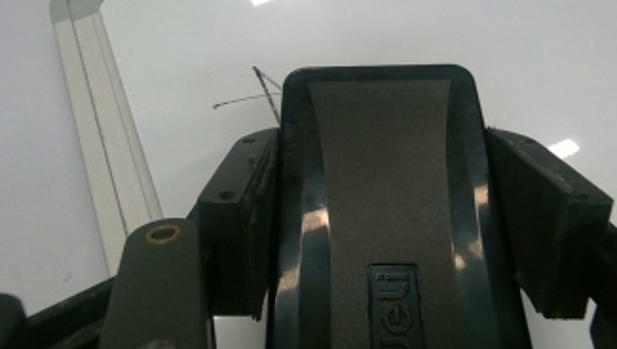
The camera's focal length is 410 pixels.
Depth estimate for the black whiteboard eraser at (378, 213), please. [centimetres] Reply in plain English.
The estimated depth of the black whiteboard eraser at (378, 213) from the camera is 8.1cm.
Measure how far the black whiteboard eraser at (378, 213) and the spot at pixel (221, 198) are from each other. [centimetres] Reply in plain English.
From the black whiteboard eraser at (378, 213) to the spot at pixel (221, 198) it is 3.1cm.
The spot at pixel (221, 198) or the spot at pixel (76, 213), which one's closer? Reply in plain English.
The nearer to the camera, of the spot at pixel (76, 213) and the spot at pixel (221, 198), is the spot at pixel (221, 198).
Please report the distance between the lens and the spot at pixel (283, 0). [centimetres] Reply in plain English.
From the lens, the spot at pixel (283, 0) is about 16.3cm away.
